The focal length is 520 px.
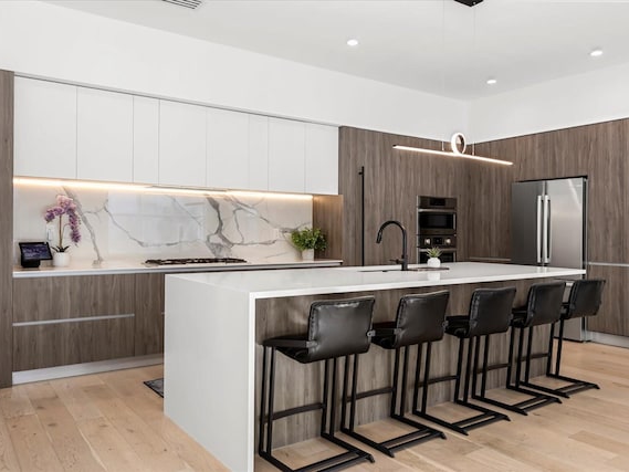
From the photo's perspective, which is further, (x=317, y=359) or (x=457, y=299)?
(x=457, y=299)

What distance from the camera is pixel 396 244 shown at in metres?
6.20

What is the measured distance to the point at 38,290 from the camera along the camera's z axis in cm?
404

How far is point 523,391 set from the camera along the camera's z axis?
3.85m

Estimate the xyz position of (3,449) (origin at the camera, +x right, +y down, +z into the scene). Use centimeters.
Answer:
(-167, 115, 285)

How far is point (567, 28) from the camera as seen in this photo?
4450 mm

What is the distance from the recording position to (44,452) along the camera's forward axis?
2822mm

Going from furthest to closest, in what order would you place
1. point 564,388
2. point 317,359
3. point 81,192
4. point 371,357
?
point 81,192
point 564,388
point 371,357
point 317,359

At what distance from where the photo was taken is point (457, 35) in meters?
4.65

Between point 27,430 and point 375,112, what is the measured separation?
4589mm

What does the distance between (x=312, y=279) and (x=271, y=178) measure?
2.40 meters

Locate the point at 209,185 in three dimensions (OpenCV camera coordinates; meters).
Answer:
(-0.99, -0.48, 4.97)

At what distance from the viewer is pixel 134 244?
5.03 metres

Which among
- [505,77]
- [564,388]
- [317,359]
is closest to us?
[317,359]

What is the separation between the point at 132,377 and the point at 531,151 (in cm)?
496

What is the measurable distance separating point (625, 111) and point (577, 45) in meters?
0.98

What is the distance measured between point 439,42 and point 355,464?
150 inches

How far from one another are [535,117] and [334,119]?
8.07ft

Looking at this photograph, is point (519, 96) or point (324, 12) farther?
point (519, 96)

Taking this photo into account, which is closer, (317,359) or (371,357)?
(317,359)

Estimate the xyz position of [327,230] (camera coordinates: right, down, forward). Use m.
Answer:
(0.15, -0.06, 5.97)

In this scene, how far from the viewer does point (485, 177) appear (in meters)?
6.70

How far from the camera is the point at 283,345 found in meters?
2.60
